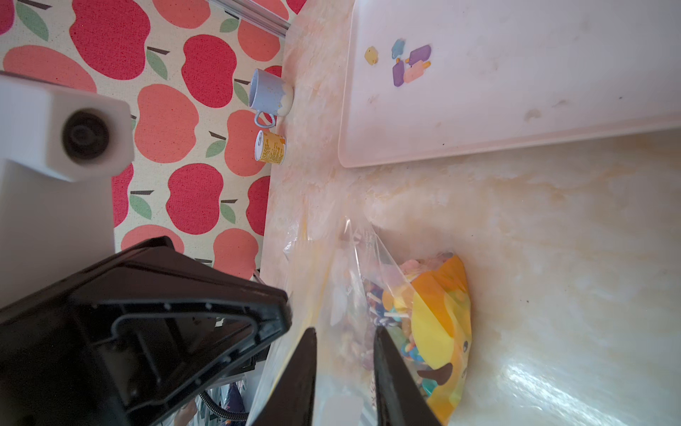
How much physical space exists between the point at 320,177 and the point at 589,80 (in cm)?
36.3

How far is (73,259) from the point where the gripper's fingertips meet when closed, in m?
0.125

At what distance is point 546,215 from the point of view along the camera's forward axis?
167 millimetres

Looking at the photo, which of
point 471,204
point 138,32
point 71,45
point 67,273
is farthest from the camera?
point 138,32

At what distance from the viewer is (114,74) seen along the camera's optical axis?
56.0 cm

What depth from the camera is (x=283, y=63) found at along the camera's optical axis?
71.7cm

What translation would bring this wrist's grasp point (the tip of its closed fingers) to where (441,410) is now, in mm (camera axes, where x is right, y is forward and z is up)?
(70, 75, -86)

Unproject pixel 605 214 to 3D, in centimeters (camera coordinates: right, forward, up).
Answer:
(15.9, 14.3, -0.5)

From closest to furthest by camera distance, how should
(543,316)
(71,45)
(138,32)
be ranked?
(543,316), (71,45), (138,32)

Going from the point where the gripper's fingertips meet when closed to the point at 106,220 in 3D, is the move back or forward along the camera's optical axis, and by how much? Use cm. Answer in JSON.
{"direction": "forward", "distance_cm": 2.3}

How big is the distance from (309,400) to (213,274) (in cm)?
6.2

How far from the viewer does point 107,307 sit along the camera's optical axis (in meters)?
0.090

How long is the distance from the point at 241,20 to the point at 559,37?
0.812 metres

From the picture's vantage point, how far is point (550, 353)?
6.22 inches

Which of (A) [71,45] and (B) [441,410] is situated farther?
(A) [71,45]

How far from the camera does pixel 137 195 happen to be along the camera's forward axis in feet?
1.961

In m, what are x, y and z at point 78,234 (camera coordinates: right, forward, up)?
(-0.118, 0.106, -0.012)

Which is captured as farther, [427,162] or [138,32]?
[138,32]

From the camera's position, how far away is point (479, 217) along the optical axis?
0.205 metres

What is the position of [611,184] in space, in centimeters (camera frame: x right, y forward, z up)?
(16.2, 14.3, 1.2)

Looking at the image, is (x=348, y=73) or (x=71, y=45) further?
(x=71, y=45)

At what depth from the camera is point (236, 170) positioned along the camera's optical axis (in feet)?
2.375

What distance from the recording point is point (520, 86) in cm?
18.6

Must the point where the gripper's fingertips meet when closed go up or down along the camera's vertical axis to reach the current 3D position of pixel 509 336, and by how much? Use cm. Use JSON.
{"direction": "down", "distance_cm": 4.1}

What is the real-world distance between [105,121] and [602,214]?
260 mm

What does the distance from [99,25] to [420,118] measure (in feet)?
2.480

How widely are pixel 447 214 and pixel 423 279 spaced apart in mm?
81
